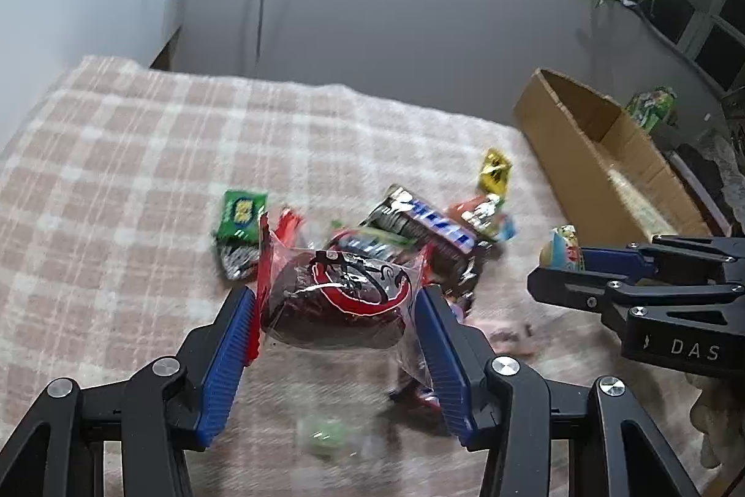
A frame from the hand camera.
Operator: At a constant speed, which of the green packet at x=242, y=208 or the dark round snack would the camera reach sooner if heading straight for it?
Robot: the dark round snack
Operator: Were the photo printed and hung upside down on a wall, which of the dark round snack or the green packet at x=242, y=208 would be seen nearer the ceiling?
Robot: the dark round snack
